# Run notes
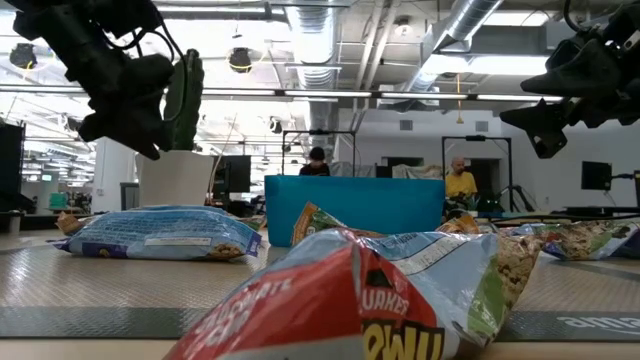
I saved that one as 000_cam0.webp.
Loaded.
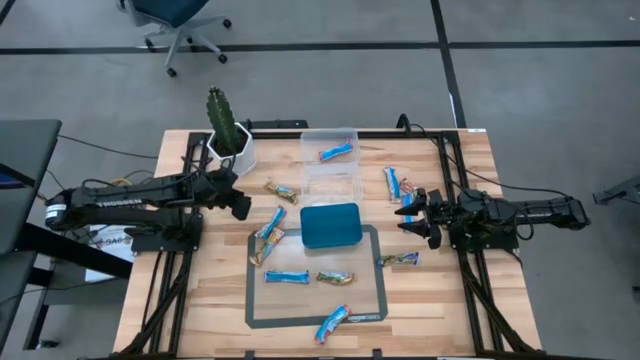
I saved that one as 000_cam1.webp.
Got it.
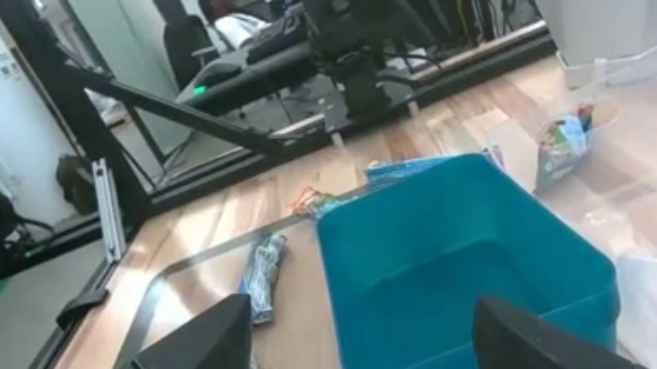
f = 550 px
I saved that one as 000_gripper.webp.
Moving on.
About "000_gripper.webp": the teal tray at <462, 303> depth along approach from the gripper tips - 0.219 metres
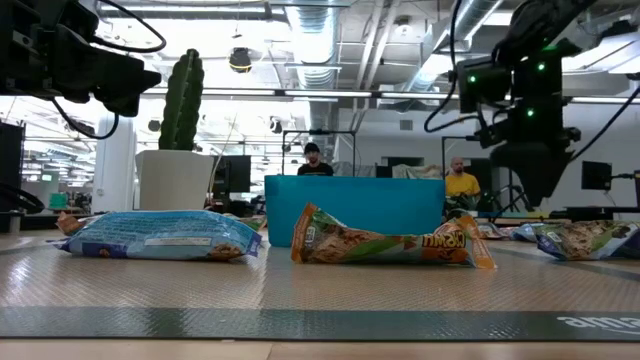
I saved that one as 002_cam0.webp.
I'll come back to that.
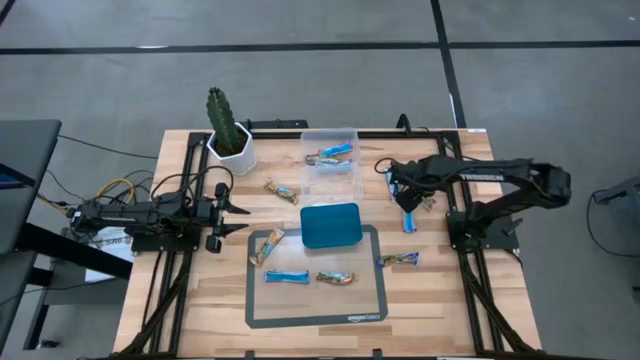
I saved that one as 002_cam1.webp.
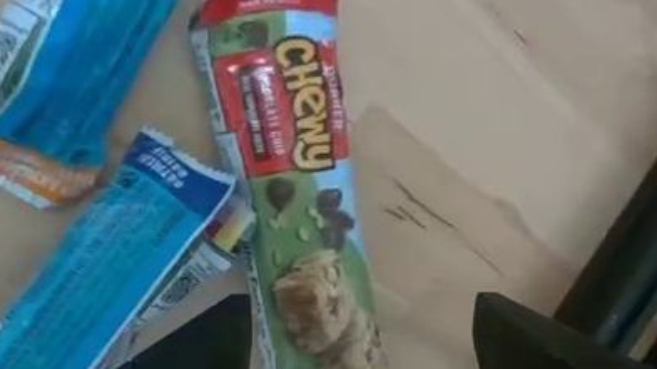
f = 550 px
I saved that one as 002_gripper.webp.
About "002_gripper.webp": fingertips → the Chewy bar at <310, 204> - 0.046 metres
